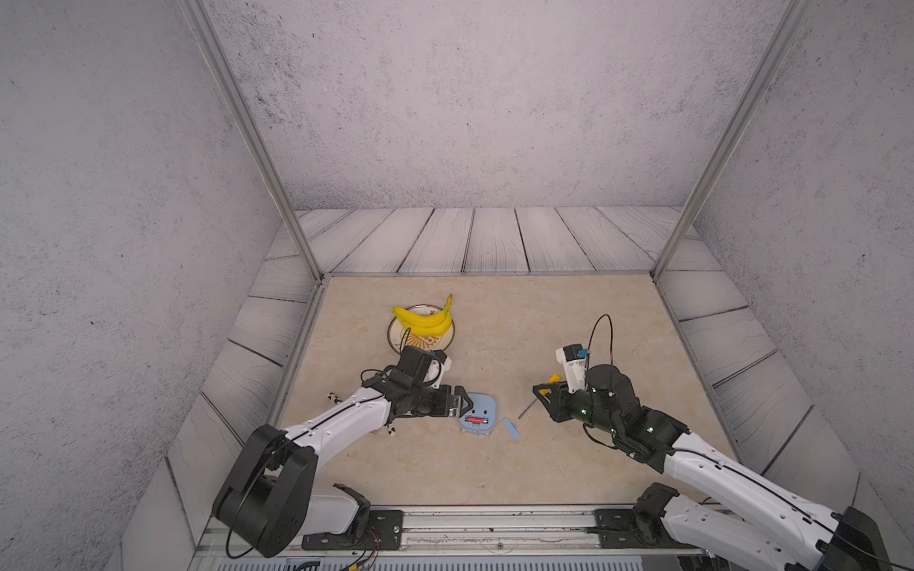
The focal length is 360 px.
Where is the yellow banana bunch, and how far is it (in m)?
(431, 325), 1.041 m
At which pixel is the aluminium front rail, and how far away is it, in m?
(573, 533), 0.750 m
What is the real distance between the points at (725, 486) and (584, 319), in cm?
66.4
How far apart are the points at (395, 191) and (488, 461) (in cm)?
76.5
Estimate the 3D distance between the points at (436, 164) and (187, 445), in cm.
84.4
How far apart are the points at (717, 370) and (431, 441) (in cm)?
79.8
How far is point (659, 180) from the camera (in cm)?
101.0
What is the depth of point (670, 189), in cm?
103.3
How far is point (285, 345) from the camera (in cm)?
108.0
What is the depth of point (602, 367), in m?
0.624
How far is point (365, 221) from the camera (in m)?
1.119
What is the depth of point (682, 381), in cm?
97.5
